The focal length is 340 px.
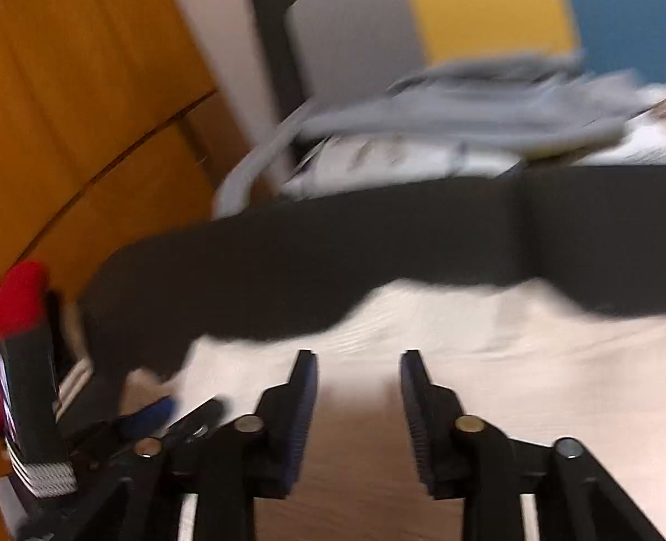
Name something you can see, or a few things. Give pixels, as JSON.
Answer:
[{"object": "wooden wall", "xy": [34, 103]}]

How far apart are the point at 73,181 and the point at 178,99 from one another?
0.520 metres

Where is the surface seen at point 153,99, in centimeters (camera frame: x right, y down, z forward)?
(-65.3, -60.4, 98.1)

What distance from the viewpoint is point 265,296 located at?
0.323 m

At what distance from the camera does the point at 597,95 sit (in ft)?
1.465

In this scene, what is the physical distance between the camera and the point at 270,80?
1.013 meters

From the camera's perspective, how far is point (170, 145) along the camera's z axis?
1.031 metres

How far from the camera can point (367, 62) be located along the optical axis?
31.15 inches

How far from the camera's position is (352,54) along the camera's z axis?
2.613 feet

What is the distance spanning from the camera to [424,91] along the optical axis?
2.147 ft

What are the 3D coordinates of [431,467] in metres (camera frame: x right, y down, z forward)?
(0.021, 0.044, 0.065)

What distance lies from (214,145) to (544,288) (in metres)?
1.261

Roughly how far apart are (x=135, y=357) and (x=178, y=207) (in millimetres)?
856

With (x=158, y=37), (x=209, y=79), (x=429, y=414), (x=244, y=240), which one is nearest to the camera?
(x=429, y=414)

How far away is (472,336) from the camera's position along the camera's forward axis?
0.188m

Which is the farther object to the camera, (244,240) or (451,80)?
(451,80)

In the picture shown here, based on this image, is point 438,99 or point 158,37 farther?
point 158,37

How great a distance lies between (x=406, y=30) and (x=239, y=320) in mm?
808
